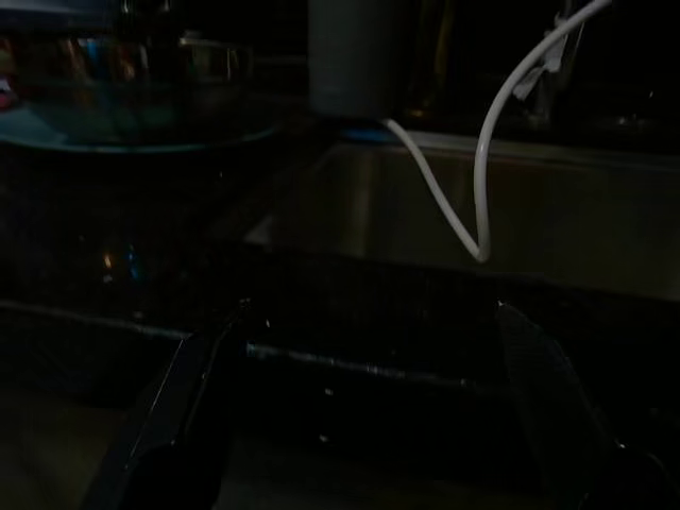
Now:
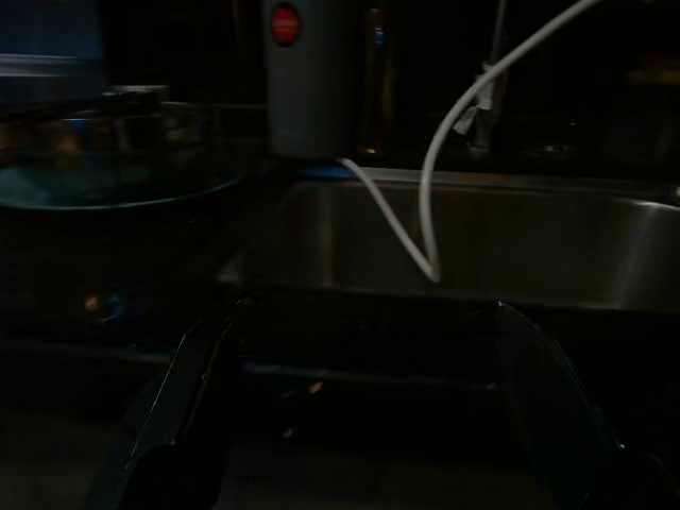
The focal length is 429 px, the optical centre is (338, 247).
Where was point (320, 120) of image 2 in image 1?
[366, 75]
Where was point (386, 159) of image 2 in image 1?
[434, 123]
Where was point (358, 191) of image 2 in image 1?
[403, 158]
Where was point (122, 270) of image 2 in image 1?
[139, 222]
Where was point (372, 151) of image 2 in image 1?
[419, 113]
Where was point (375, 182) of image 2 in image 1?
[421, 148]
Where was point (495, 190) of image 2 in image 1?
[556, 164]
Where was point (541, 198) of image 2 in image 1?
[608, 176]
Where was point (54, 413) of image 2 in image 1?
[47, 391]
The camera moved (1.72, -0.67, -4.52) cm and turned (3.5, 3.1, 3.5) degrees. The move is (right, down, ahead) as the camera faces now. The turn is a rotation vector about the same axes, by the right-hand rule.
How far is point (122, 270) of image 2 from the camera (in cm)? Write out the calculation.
Same point in image 1: (139, 222)
Lens distortion: small
With the camera's turn undone = (139, 222) rotated by (-3.5, -3.1, -3.5) degrees = (110, 261)
Disparity in x = 110 - 122 = -12 px
Pixels from centre = 110 - 338 = -228 px
Depth = (focal length × move right - pixels from centre × move ahead) / disparity = (429 × 1.72 - (-228) × (-4.52)) / (-12) = (737.88 - 1030.56) / (-12) = -292.68 / (-12) = 24.4 cm
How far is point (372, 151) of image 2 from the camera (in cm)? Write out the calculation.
Same point in image 1: (419, 113)
Lens distortion: small
With the camera's turn undone = (419, 113) rotated by (-3.5, -3.1, -3.5) degrees = (387, 138)
Disparity in x = 387 - 372 = 15 px
Pixels from centre = 387 - 338 = 49 px
Depth = (focal length × move right - pixels from centre × move ahead) / disparity = (429 × 1.72 - 49 × (-4.52)) / 15 = (737.88 - (-221.48)) / 15 = 959.36 / 15 = 64.0 cm
